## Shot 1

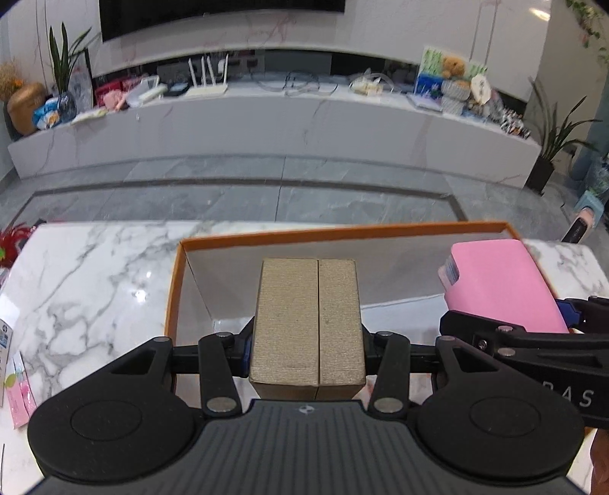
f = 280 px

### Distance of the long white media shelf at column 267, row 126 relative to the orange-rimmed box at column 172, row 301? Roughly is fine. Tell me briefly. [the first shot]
About 1.19 meters, straight-line.

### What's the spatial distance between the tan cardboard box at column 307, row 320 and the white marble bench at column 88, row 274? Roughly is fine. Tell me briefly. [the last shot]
About 0.35 meters, straight-line.

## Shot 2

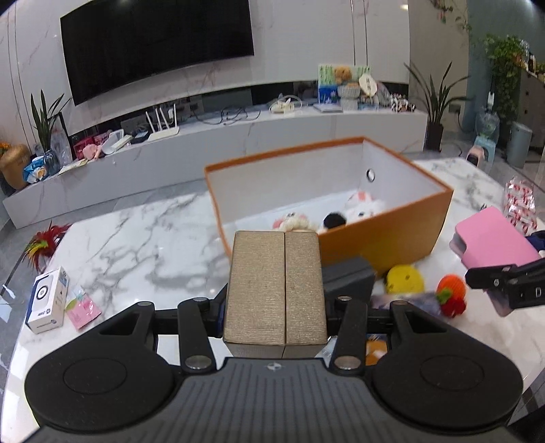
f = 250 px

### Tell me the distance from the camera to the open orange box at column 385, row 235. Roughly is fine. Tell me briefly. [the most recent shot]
About 0.27 meters.

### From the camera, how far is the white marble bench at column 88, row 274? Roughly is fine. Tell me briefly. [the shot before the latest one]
Approximately 0.30 meters.

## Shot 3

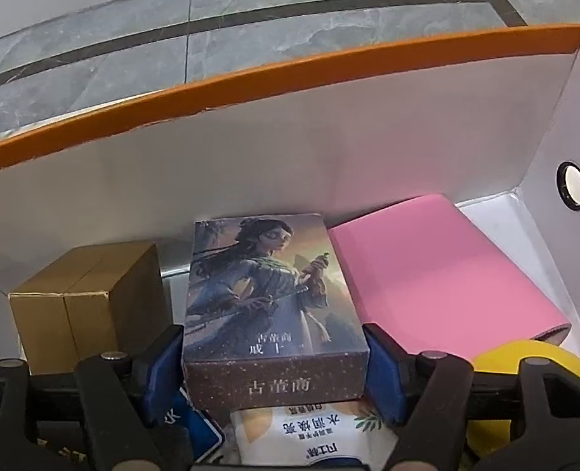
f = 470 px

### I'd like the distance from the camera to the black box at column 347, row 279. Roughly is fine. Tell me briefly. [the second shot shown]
Looks like 0.24 meters.

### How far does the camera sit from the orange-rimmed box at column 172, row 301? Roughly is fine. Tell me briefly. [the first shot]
0.16 meters.

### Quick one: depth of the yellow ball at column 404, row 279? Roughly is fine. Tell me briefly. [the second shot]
Roughly 0.29 meters.

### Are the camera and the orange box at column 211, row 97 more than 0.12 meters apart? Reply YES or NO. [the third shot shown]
YES.

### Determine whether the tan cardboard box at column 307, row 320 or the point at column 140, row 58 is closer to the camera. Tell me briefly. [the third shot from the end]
The tan cardboard box at column 307, row 320, it seems.

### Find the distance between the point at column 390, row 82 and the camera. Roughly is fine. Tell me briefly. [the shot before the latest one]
Its depth is about 1.55 meters.

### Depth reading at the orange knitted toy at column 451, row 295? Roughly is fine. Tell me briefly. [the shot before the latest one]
I'd estimate 0.25 meters.

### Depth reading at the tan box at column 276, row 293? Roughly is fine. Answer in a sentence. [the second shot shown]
The tan box at column 276, row 293 sits about 0.11 meters away.

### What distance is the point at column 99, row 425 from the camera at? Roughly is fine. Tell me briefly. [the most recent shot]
0.07 meters from the camera.

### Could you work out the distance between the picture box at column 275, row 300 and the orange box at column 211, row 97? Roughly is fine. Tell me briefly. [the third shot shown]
0.07 meters

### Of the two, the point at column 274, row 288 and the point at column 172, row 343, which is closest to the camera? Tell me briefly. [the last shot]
The point at column 172, row 343 is closer.

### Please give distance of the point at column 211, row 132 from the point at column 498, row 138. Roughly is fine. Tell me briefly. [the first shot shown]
Best guess: 1.44 meters.

